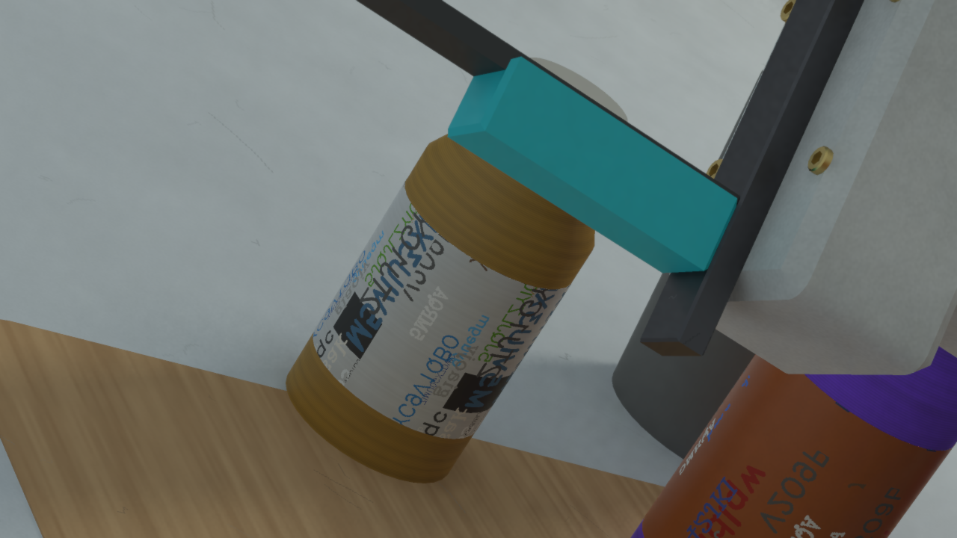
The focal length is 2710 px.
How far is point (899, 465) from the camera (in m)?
0.676
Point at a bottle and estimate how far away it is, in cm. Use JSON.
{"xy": [439, 311], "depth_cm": 67.6}
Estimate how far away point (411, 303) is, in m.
0.677
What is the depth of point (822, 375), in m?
0.672
